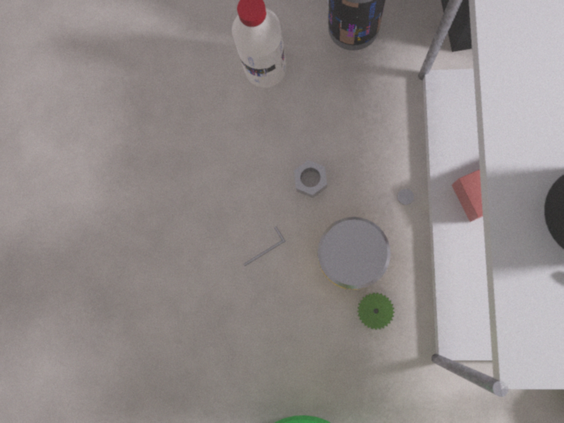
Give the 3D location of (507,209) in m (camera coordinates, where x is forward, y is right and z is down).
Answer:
(0.446, 0.179, -0.001)

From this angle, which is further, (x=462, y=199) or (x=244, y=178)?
(x=244, y=178)

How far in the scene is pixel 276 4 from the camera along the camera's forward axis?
75.3 centimetres

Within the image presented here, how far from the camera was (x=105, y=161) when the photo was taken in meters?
0.734

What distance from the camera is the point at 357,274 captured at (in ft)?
2.140

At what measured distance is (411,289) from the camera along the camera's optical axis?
0.680 meters

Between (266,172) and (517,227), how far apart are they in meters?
0.346

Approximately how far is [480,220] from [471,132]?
109 mm

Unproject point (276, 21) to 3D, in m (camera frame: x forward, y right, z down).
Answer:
(0.629, -0.006, -0.212)

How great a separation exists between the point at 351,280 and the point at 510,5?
0.329 m

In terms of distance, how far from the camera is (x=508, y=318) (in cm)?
43.3

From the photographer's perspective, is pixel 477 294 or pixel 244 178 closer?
pixel 477 294

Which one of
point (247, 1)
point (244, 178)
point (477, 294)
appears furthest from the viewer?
point (244, 178)

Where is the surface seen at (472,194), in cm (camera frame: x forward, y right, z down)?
(63.9, 21.6, -2.0)

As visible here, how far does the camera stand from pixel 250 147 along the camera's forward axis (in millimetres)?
723

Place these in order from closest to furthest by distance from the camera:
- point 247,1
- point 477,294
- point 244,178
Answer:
point 247,1, point 477,294, point 244,178

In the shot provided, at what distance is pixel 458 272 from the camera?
2.171 ft

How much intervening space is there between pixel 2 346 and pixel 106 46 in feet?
1.347

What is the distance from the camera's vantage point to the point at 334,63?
73.4cm

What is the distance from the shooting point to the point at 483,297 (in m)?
0.655

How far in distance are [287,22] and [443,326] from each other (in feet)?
1.428

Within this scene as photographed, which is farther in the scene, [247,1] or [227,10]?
[227,10]

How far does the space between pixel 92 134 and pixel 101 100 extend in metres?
0.047
